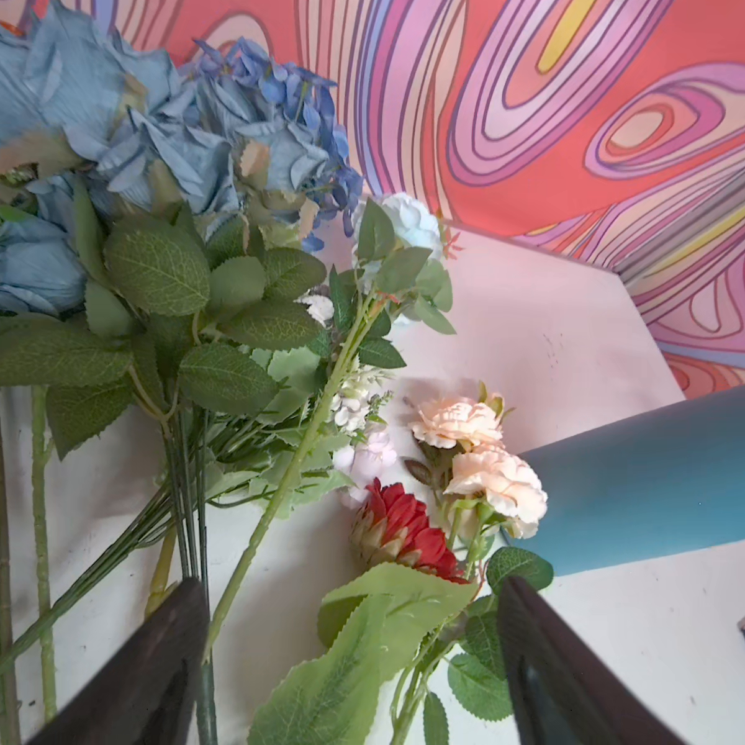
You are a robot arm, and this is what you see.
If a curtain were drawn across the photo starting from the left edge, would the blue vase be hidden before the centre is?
No
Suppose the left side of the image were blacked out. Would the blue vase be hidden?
No
